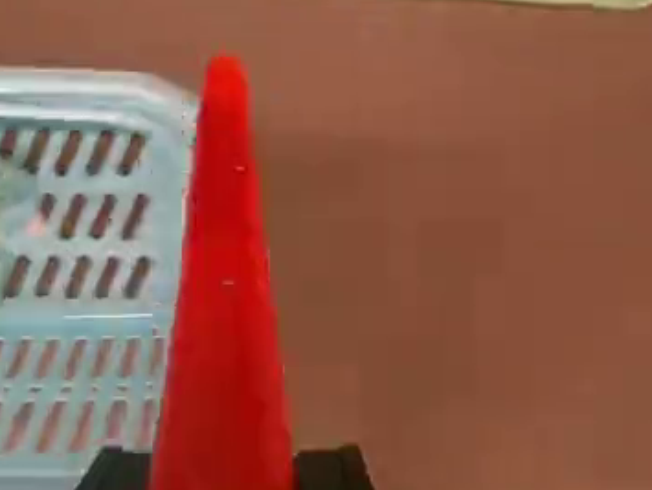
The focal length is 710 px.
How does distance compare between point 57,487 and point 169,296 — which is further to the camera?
point 169,296

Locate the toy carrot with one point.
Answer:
(217,413)

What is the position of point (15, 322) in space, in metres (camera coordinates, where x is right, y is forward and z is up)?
(-0.231, 0.513, -0.058)

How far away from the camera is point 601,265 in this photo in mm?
563

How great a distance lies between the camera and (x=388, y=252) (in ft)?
1.76

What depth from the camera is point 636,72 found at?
1.693 ft

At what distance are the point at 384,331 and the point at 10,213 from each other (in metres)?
0.29

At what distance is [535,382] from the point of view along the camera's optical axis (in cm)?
59.0

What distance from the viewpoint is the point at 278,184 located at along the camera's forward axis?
507mm

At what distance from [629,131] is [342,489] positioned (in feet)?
1.56

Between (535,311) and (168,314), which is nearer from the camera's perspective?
(168,314)

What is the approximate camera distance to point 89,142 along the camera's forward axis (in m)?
0.48

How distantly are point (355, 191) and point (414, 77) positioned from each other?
0.09 meters

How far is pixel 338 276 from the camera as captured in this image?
537mm

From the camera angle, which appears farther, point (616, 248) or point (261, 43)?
point (616, 248)

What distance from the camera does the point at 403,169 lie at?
516 millimetres

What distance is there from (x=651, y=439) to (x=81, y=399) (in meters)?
0.48

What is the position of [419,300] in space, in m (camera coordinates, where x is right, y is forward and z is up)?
(0.071, 0.552, -0.042)
